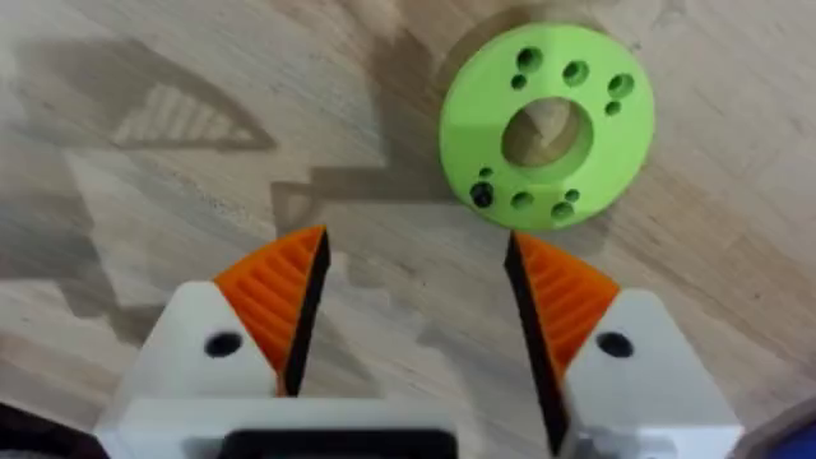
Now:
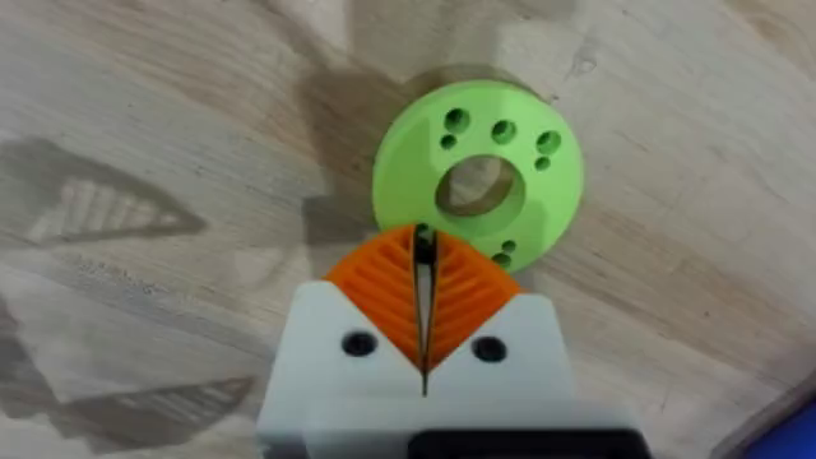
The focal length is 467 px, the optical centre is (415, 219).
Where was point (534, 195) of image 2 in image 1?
[601, 143]
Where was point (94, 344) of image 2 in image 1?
[158, 252]
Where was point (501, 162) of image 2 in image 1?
[571, 105]
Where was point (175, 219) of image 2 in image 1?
[248, 136]
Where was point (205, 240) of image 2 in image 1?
[275, 160]
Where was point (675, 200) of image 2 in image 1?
[743, 171]
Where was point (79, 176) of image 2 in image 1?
[166, 81]
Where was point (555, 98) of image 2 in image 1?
[637, 48]
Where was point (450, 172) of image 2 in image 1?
[519, 114]
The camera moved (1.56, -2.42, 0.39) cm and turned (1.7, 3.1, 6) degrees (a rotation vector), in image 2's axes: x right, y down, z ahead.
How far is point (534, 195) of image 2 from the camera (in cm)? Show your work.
Match in image 1: (601, 143)
Lens distortion: small
Without the rotation = (601, 143) rotated by (-1.7, -3.1, -6) degrees = (564, 141)
Parallax in y = 141 − 195 = -54 px
Pixels from centre = 141 − 219 = -78 px
Depth = (focal length × move down − pixels from centre × move ahead) ÷ parallax = (467 × (-2.42) − (-78) × 0.39) ÷ (-54) = (-1130.14 − (-30.42)) ÷ (-54) = -1099.72 ÷ (-54) = 20.4 cm
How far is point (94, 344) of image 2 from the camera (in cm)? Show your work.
Match in image 1: (158, 252)
Lens distortion: small
Without the rotation = (158, 252) rotated by (-1.7, -3.1, -6) degrees = (129, 296)
Parallax in y = 296 − 344 = -48 px
Pixels from centre = 296 − 219 = 77 px
Depth = (focal length × move down − pixels from centre × move ahead) ÷ parallax = (467 × (-2.42) − 77 × 0.39) ÷ (-48) = (-1130.14 − 30.03) ÷ (-48) = -1160.17 ÷ (-48) = 24.2 cm
